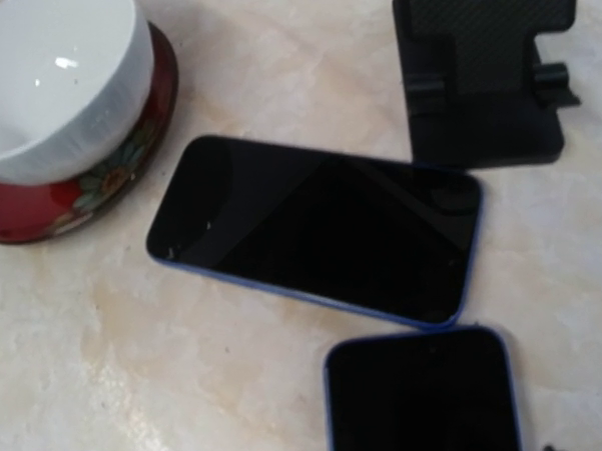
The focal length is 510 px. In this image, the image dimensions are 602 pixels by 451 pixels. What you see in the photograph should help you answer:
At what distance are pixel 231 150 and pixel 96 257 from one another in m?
0.088

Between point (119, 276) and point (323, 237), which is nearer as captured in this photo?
point (323, 237)

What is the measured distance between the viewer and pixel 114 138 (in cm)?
22.2

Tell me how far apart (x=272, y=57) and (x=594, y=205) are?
0.182m

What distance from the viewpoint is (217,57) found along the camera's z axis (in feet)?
0.935

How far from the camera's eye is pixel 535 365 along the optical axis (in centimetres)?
18.7

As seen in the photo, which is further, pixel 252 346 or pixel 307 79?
pixel 307 79

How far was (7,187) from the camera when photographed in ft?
0.880

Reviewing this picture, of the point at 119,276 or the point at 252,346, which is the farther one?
the point at 119,276

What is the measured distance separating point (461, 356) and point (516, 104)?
119 millimetres

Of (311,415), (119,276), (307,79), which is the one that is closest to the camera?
(311,415)

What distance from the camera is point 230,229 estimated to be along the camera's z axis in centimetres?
23.1

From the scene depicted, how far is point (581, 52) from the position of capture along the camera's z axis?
0.238 m

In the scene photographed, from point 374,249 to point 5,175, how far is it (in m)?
0.164

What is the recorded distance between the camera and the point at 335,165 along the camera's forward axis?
0.232 metres

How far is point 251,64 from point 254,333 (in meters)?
0.150

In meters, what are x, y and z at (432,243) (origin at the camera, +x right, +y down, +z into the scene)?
(0.054, 0.007, 0.207)

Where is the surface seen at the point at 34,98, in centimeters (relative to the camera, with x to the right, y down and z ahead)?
(-15.1, -7.2, 26.5)

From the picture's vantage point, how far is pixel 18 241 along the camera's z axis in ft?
0.796

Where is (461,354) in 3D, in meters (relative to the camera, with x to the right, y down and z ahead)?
(0.061, 0.049, 0.186)

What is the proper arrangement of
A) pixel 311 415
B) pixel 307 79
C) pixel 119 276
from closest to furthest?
pixel 311 415 < pixel 119 276 < pixel 307 79

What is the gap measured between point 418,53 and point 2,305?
257 mm

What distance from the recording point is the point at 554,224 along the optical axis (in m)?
0.207
